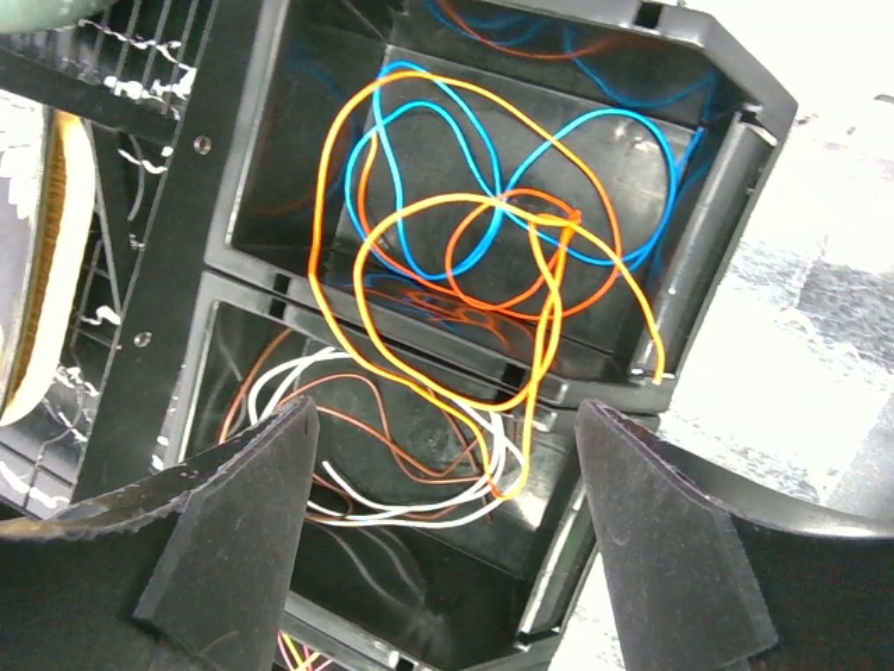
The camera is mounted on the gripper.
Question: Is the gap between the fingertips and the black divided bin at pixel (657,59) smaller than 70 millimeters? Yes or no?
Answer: No.

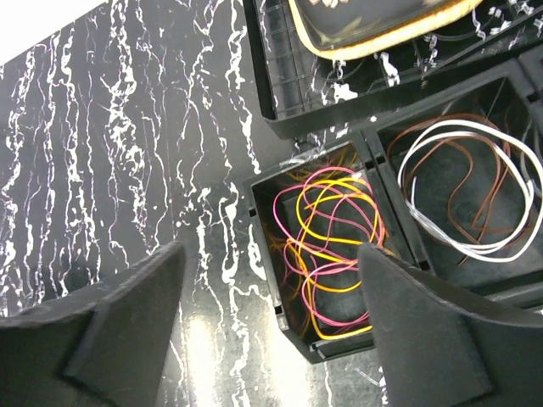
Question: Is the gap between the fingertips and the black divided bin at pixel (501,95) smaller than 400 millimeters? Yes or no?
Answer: Yes.

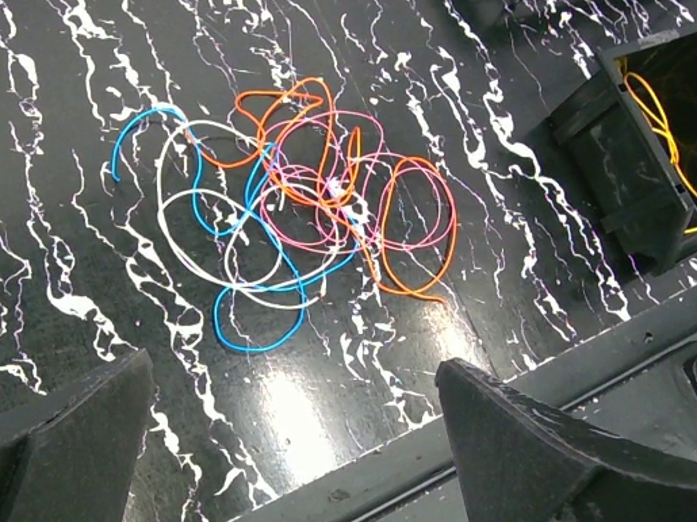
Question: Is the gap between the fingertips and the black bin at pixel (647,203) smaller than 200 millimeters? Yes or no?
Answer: No.

